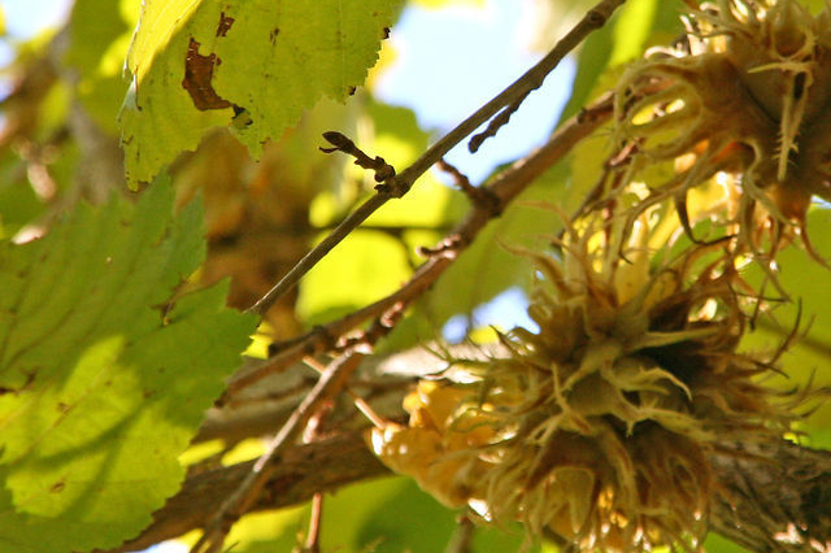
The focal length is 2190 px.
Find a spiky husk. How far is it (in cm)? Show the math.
Location: (618, 395)
Endpoints: (536, 536), (696, 245)
Size in the image = √((696 - 536)² + (536 - 245)²) = 332 px
Real size ≈ 6.5 cm
Depth = focal length × real size / size in the image = 2190 × 6.5 / 332 = 42.9 cm
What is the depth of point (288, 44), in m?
0.41
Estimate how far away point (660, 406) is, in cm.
42.3
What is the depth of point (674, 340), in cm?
42.5
